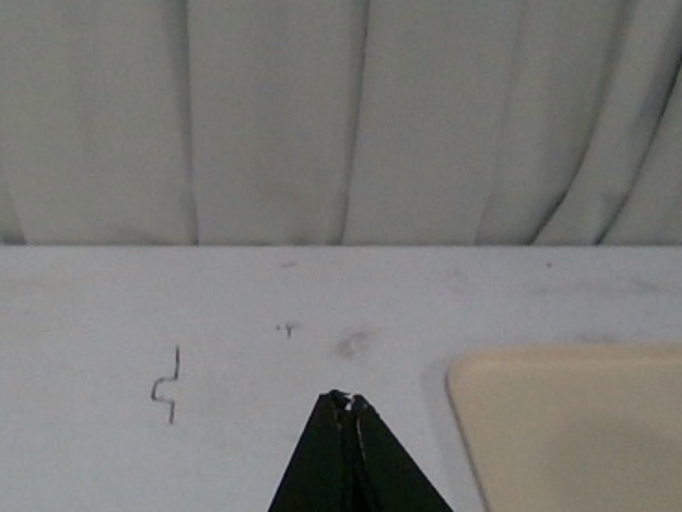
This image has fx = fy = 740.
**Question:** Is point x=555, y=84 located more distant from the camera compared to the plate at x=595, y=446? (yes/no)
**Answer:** yes

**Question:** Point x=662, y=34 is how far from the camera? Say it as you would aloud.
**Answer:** fifty-two centimetres

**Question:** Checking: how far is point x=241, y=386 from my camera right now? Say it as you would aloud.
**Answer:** forty-eight centimetres

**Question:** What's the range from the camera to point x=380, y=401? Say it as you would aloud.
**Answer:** forty-seven centimetres

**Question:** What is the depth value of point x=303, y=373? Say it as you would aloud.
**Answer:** forty-nine centimetres

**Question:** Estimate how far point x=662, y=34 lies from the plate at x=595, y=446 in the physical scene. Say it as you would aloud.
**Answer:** twenty-eight centimetres

